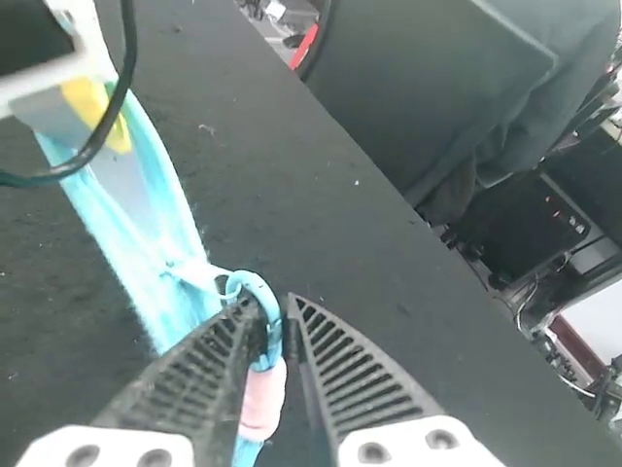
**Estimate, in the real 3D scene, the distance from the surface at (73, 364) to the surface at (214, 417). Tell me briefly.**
My estimate is 9.6 in.

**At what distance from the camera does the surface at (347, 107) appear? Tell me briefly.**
31.7 in or so.

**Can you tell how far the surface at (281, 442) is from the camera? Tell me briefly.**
The camera is 12.3 in from the surface at (281, 442).

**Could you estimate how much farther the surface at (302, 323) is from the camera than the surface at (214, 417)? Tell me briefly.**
About 1.2 in.

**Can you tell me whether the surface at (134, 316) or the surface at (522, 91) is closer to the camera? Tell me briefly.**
Closer: the surface at (134, 316)

